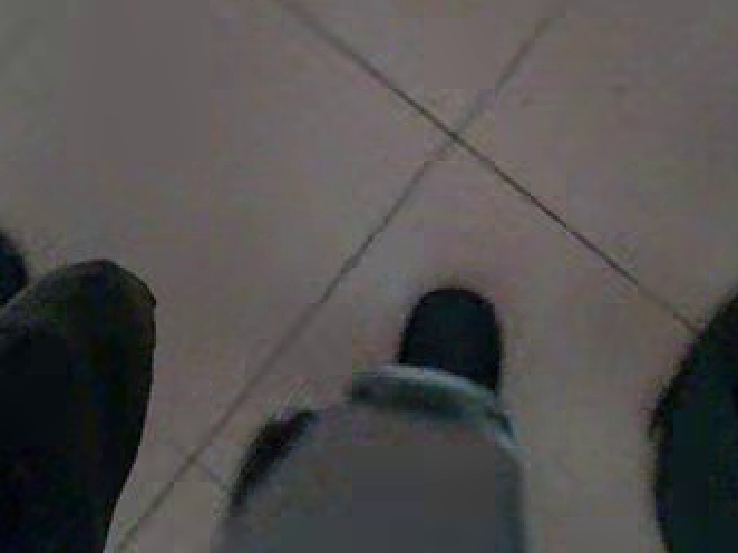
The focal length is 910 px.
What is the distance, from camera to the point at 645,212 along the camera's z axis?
57.1cm

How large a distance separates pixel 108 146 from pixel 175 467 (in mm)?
221

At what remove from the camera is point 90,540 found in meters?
0.081

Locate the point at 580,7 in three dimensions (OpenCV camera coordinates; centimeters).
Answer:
(13.2, -16.8, 56.3)

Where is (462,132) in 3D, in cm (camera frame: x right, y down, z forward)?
(6.0, -9.3, 58.1)

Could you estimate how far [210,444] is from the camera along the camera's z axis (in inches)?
24.11

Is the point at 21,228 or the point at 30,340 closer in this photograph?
the point at 30,340

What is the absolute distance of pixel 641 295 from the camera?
57.7 cm

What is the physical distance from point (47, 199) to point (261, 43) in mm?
179

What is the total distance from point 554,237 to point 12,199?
0.363 meters

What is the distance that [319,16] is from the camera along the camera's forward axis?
58.1 centimetres

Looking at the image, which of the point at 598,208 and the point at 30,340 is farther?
the point at 598,208

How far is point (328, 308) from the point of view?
59.8 centimetres

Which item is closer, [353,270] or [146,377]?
[146,377]

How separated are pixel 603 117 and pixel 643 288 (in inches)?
4.40

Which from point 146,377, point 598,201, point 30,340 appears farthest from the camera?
point 598,201

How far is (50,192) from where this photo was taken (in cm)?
60.5

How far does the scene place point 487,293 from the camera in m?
0.590

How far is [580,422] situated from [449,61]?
0.813 feet

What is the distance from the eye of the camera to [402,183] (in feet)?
1.926

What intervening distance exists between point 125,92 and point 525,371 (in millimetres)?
321

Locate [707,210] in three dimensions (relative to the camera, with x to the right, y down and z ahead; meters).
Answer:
(0.211, -0.041, 0.566)

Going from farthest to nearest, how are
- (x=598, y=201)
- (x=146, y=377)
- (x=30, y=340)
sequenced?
(x=598, y=201) > (x=146, y=377) > (x=30, y=340)
